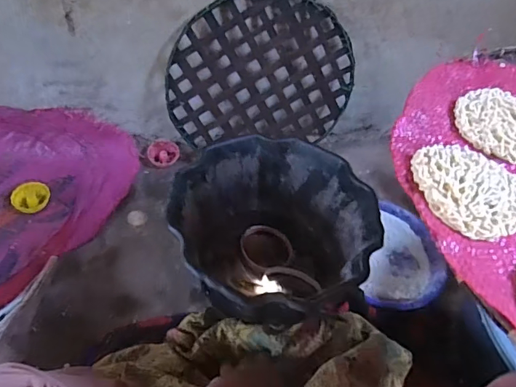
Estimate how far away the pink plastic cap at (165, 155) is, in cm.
92.9
